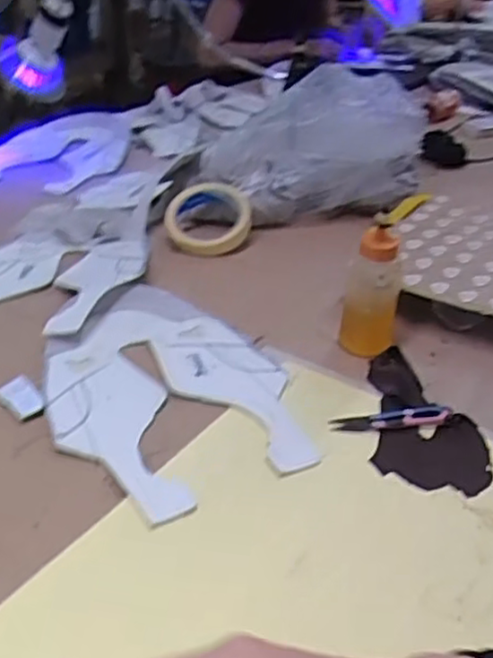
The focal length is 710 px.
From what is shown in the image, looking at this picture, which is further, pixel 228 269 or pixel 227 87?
pixel 227 87

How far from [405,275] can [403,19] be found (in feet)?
4.17

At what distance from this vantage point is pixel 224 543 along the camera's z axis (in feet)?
1.53

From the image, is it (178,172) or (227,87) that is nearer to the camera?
(178,172)

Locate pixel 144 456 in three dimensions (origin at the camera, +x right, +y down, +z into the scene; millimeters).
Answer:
(-78, 97, 534)

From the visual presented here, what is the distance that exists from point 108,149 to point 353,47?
90.3 cm

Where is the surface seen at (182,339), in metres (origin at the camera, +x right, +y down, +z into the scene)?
(-0.059, 0.010, 0.657)

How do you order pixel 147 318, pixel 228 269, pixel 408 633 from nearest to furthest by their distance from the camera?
pixel 408 633 → pixel 147 318 → pixel 228 269

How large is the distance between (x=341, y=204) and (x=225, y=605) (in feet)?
1.98

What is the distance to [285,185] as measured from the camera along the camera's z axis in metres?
0.88

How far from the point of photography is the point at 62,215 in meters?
0.85

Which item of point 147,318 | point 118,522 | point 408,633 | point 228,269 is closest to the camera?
point 408,633

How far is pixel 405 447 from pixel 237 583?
0.601 ft

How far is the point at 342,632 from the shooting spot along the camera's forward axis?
1.366 ft

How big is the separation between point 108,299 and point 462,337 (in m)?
0.35

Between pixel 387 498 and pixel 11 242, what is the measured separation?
530 mm

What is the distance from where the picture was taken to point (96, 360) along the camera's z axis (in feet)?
2.06

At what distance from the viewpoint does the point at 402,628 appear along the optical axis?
419mm

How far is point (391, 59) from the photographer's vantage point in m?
1.81

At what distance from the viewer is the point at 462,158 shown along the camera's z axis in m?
1.26

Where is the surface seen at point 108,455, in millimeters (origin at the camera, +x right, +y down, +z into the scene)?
(-105, 96, 531)

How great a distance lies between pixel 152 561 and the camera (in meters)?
0.45

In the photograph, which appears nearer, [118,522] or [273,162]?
[118,522]
